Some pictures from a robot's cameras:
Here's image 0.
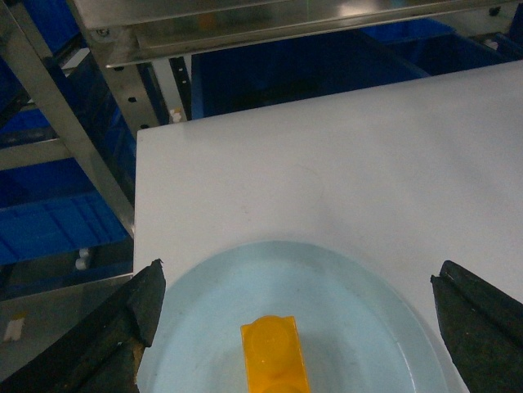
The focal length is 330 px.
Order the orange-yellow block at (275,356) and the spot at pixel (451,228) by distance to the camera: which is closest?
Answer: Should be the orange-yellow block at (275,356).
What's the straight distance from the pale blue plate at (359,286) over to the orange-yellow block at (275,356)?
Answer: Approximately 9.1 centimetres.
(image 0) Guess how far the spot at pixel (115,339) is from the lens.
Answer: About 7.5 centimetres.
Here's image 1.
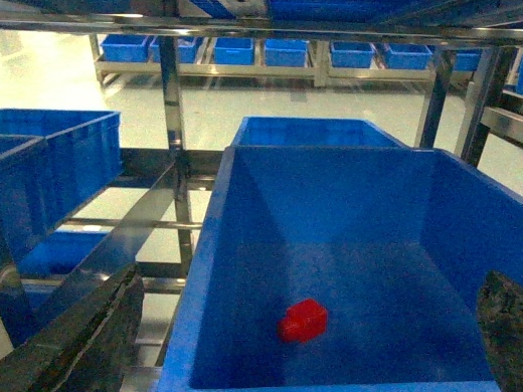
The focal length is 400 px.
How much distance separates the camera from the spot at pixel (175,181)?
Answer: 104.3 centimetres or so.
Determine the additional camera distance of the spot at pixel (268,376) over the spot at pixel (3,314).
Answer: That's about 6.6 centimetres.
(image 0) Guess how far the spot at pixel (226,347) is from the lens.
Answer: It's roughly 21.0 centimetres from the lens.
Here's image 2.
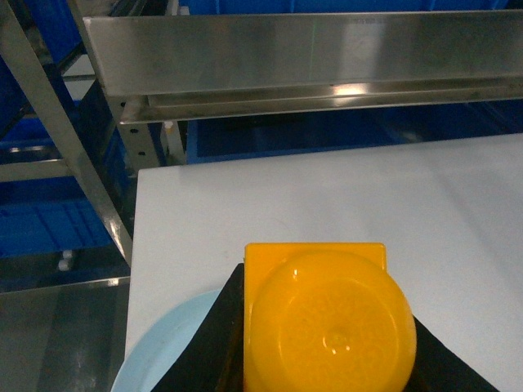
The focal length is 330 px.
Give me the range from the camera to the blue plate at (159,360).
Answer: It's 27.0 centimetres away.
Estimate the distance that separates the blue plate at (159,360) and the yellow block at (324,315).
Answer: Approximately 25.4 centimetres.
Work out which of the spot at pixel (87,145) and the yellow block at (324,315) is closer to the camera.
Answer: The yellow block at (324,315) is closer.
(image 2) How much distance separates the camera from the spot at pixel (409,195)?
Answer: Its depth is about 39.9 centimetres.
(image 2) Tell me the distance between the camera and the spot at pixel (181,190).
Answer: It's about 39.0 centimetres away.
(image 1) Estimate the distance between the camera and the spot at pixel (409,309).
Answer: About 53.1 centimetres from the camera.
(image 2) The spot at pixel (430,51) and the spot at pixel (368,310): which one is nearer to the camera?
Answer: It looks like the spot at pixel (368,310) is nearer.
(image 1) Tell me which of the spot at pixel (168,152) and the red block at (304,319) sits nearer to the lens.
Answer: The red block at (304,319) is closer.
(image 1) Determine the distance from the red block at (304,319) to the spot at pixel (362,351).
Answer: Roughly 7.6 centimetres in a straight line.
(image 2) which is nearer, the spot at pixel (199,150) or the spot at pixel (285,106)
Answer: The spot at pixel (285,106) sits closer.
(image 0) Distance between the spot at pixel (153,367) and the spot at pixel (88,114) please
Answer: ~40.4 centimetres
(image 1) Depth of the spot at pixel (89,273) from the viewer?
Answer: It's about 55.1 centimetres away.
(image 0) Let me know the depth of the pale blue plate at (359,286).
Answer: The camera is 21.9 centimetres from the pale blue plate at (359,286).
